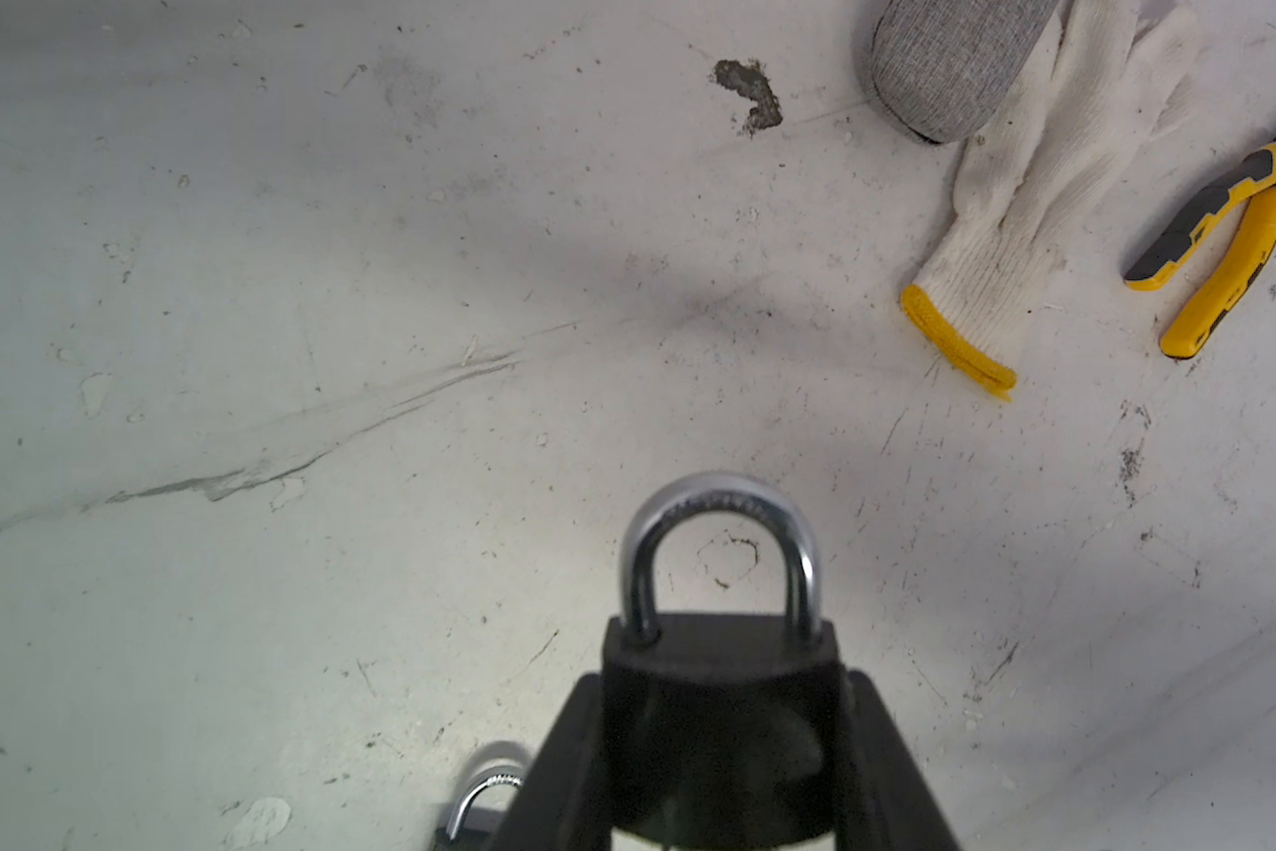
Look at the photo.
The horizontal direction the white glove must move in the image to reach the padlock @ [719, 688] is left.
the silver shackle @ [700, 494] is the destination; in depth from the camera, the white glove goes closer
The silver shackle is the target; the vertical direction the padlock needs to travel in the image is up.
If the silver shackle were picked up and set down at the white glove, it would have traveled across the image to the right.
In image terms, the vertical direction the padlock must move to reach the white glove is up.
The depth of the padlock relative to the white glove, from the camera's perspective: closer.
